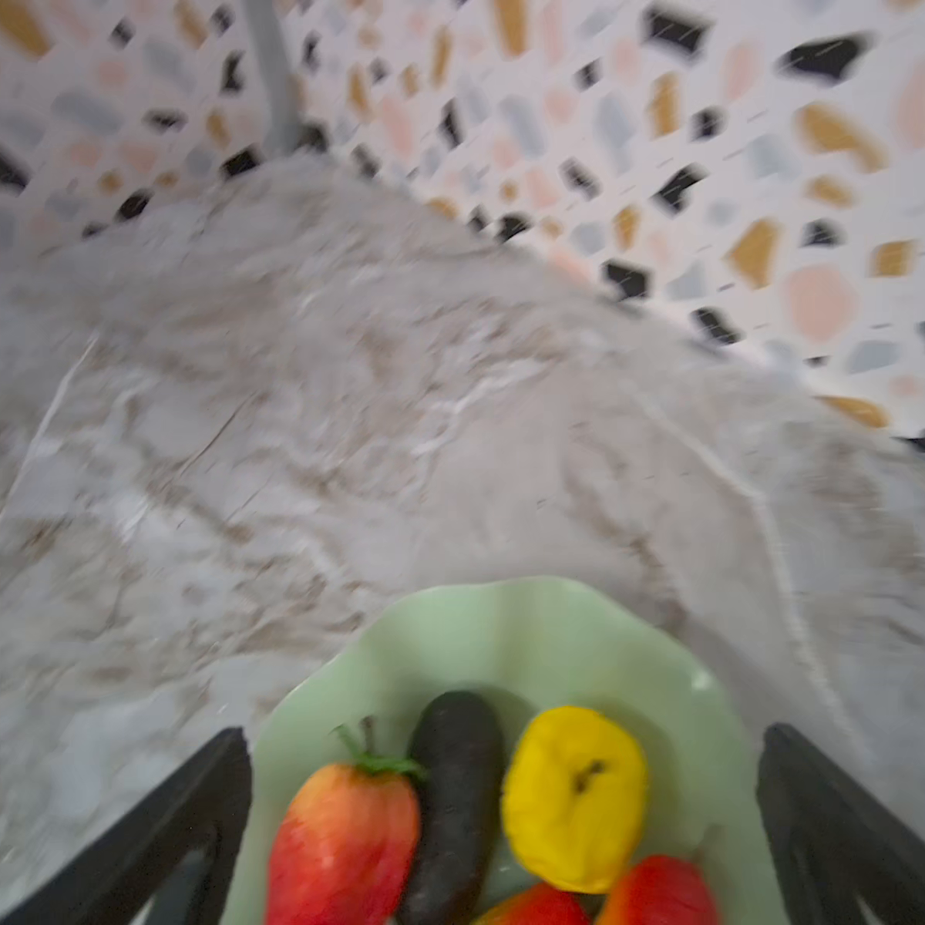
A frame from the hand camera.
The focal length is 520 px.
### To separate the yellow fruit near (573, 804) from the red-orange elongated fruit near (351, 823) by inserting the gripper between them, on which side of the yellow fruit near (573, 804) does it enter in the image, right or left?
Left.

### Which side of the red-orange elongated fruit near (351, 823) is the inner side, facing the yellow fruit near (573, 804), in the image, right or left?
Right.

